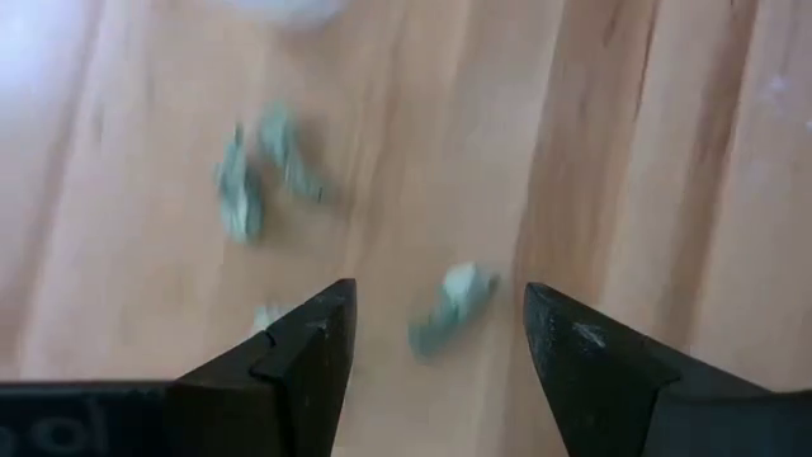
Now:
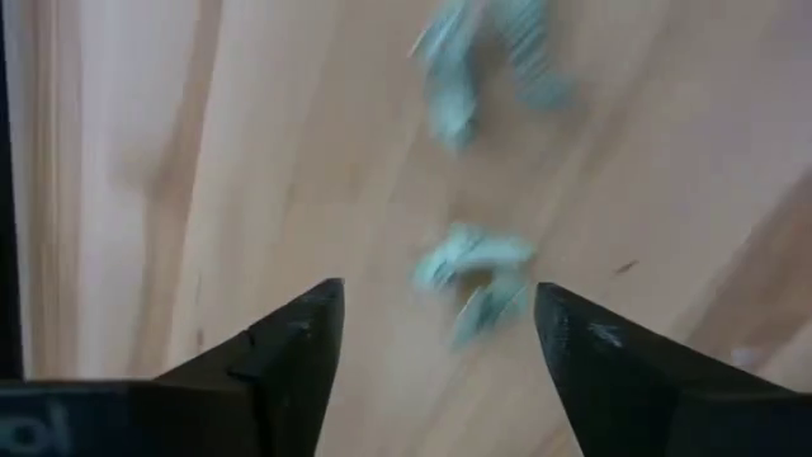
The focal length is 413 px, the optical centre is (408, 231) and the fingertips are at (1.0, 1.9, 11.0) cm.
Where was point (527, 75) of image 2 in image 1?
[298, 185]
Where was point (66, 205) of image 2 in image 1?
out of view
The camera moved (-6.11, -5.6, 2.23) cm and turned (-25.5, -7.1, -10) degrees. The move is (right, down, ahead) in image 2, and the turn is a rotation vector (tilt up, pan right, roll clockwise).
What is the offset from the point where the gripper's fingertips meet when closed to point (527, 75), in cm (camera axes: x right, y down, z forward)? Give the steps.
Match in image 1: (298, 185)
Lens distortion: small
Without the rotation = (298, 185) rotated by (25.5, 7.1, 10) degrees = (366, -39)
Disparity in x = 366 - 527 = -161 px
Pixels from centre = 366 - 408 = -42 px
Depth = (focal length * move right - pixels from centre * move ahead) / disparity = (413 * (-6.11) - (-42) * 2.23) / (-161) = (-2523.43 - (-93.66)) / (-161) = -2429.77 / (-161) = 15.1 cm
Right of the camera = (x - centre x) * depth / focal length = (527 - 408) * 15.1 / 413 = 4.4 cm
Down from the camera = (y - centre y) * depth / focal length = (75 - 231) * 15.1 / 413 = -5.7 cm
From the fingertips = (right, down, depth) - fingertips = (4.4, -5.7, 15.1) - (1.0, 1.9, 11.0) = (3.4, -7.6, 4.1) cm
Between the fingers? no
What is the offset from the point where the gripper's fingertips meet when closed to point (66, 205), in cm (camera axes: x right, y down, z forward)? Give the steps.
Match in image 1: out of view, so can't triangulate
Depth: about 21.1 cm
Right of the camera: about -17.8 cm
Down from the camera: about -1.4 cm
From the fingertips = (right, down, depth) - fingertips = (-17.8, -1.4, 21.1) - (1.0, 1.9, 11.0) = (-18.8, -3.3, 10.1) cm
Between the fingers? no
